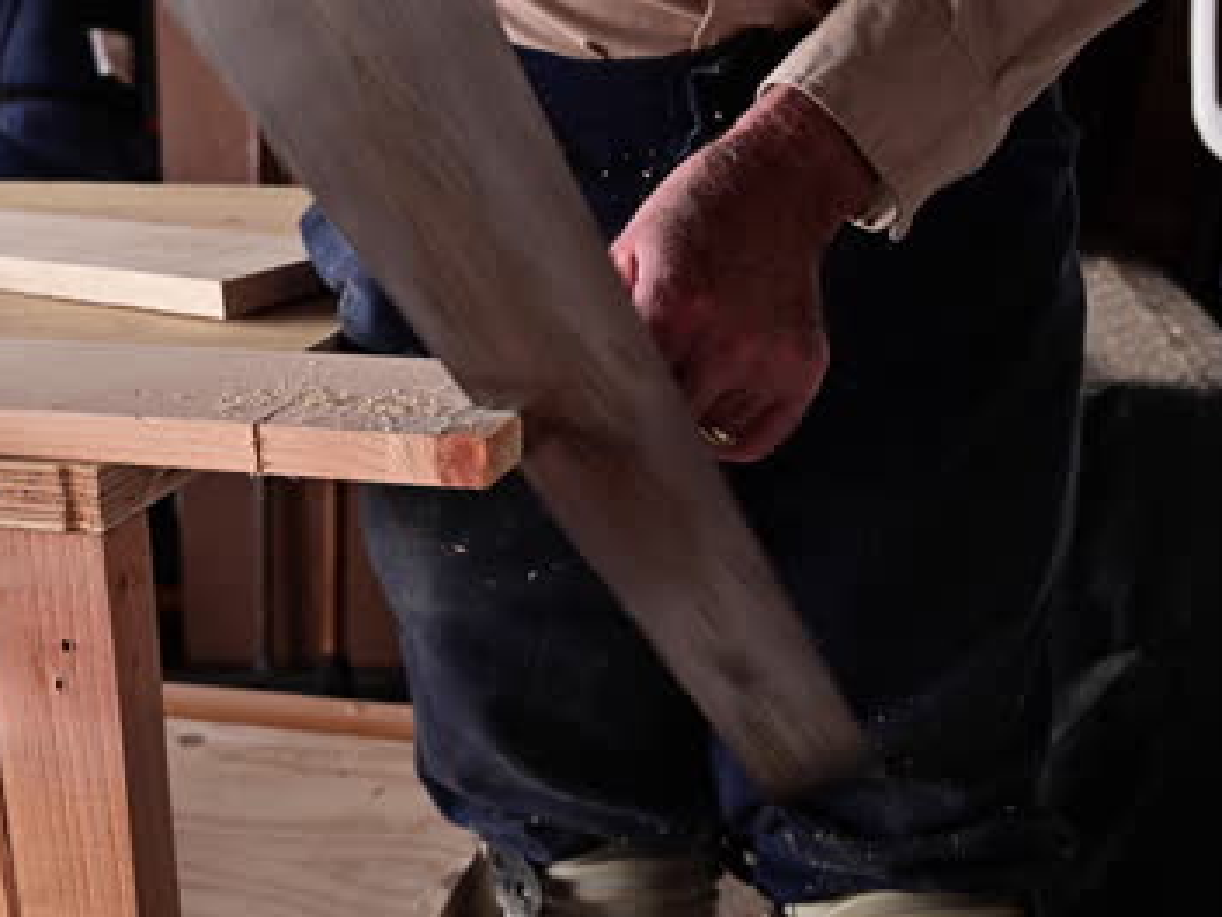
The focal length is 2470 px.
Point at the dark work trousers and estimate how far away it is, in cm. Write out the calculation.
Location: (827, 508)
Edges: (633, 842), (1043, 98)
Size in pixels = sqrt((1043 - 633)^2 + (842 - 98)^2) = 849 px
Real size ≈ 46.0 cm
Depth = focal length * real size / size in pixels = 2470 * 46.0 / 849 = 133.8 cm
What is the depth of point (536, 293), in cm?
111.2
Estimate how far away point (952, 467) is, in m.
1.312
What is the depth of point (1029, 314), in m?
1.316
